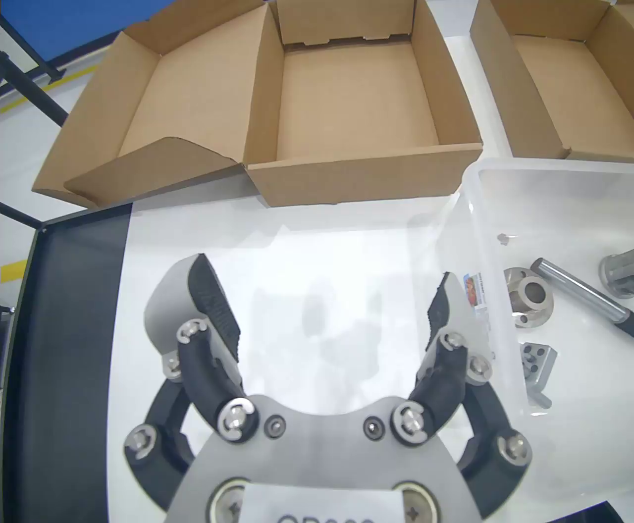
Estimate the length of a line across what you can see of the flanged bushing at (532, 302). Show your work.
Real size ~ 5.4 cm
Edge pixels: (525, 268), (537, 326)
Size in the image = sqrt((537 - 525)**2 + (326 - 268)**2) = 59 px
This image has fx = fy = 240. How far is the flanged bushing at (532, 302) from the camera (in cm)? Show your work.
Distance from the camera = focal length * real size / size in the image = 240 * 5.4 / 59 = 22.0 cm
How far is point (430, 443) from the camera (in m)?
0.056
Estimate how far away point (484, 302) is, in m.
0.144
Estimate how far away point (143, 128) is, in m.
0.297
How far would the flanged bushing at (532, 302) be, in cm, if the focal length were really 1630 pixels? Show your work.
Distance from the camera = focal length * real size / size in the image = 1630 * 5.4 / 59 = 149.2 cm
